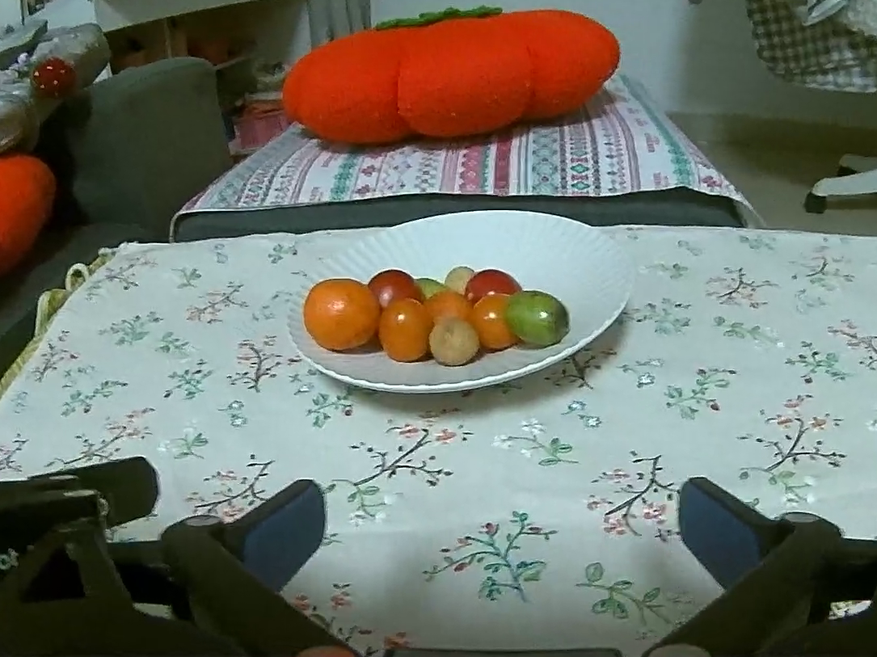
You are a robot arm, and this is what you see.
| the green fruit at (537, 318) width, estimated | 3 cm. |
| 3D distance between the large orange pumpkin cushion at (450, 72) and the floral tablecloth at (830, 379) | 39 cm. |
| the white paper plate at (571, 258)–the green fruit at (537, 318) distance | 10 cm. |
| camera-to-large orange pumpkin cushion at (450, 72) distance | 49 cm. |
